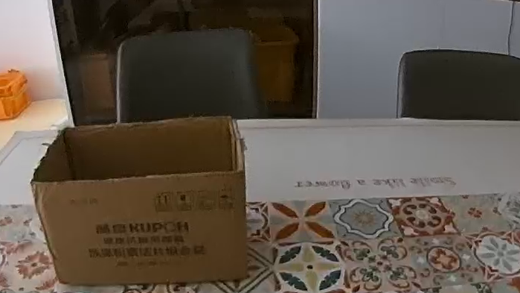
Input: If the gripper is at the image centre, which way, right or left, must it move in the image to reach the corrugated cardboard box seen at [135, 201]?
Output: left
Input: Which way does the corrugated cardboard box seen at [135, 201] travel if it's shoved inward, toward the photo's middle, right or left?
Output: right
